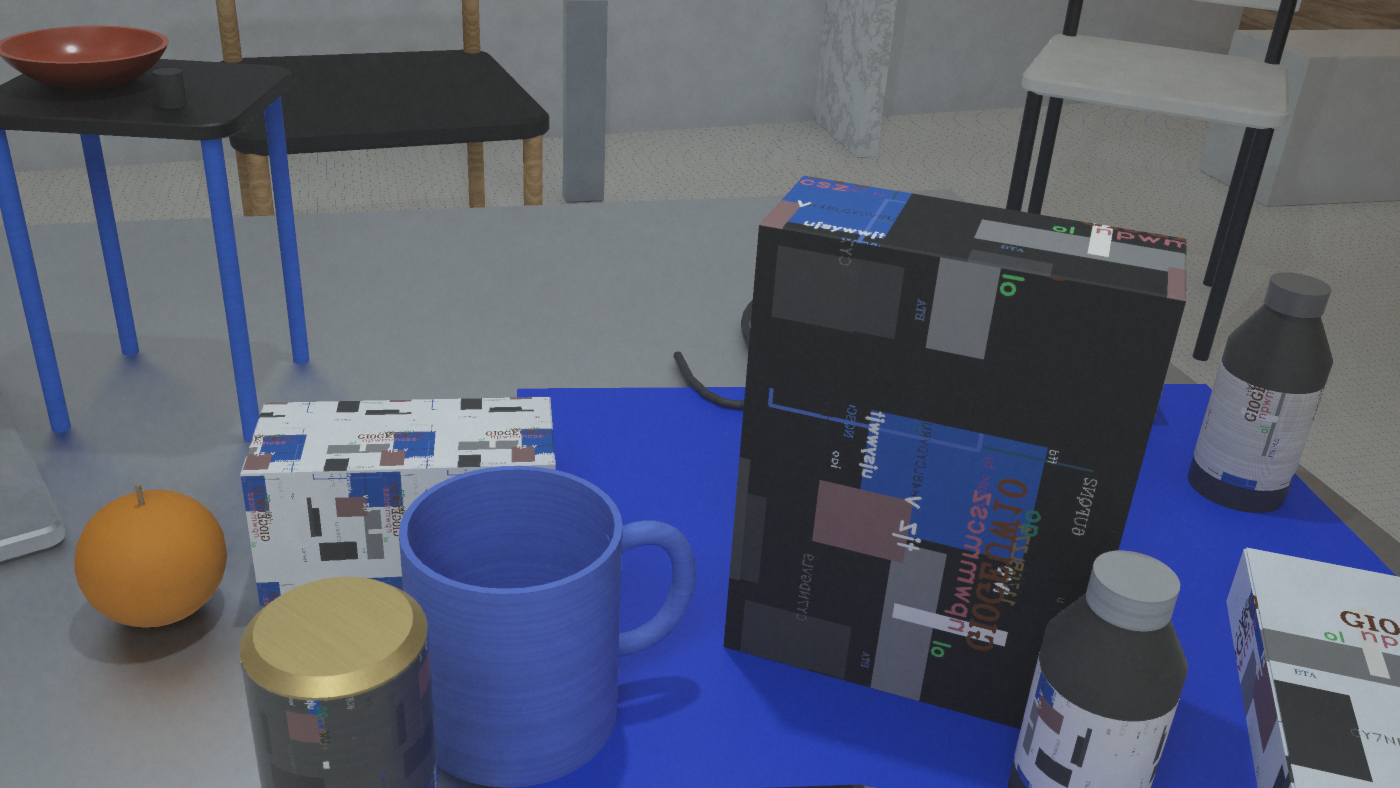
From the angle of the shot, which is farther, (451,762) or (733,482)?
(733,482)

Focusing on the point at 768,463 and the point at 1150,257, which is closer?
the point at 1150,257

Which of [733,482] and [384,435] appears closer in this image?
[384,435]

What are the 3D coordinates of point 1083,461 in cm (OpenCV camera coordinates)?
(14.4, 2.5, 45.8)

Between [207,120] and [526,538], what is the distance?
272 millimetres

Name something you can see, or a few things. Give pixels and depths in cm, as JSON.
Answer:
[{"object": "box", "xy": [367, 477], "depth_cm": 54.1}]

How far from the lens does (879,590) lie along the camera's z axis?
20.28 inches

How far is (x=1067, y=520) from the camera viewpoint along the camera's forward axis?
0.47 metres

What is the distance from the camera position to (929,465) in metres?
0.48

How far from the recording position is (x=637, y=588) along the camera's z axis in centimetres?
59.3

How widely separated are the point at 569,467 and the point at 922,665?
24.4cm

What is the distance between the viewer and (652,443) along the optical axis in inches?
28.04

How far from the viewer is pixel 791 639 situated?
543 millimetres

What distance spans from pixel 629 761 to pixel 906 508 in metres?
0.15

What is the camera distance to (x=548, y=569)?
52.8cm

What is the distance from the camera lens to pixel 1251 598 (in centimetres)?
56.4

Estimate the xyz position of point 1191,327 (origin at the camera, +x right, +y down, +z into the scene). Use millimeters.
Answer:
(946, -128, 2356)

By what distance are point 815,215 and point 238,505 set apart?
1.158 ft
